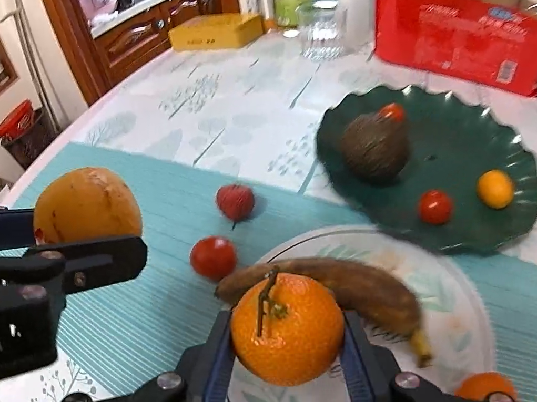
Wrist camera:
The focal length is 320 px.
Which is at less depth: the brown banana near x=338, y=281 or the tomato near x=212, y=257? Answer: the brown banana
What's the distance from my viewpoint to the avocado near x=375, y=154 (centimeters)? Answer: around 25.1 cm
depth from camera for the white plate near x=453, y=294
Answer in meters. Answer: around 0.223 m
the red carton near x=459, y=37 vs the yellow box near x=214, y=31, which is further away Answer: the yellow box
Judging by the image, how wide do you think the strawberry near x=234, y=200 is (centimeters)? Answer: around 3.3 cm
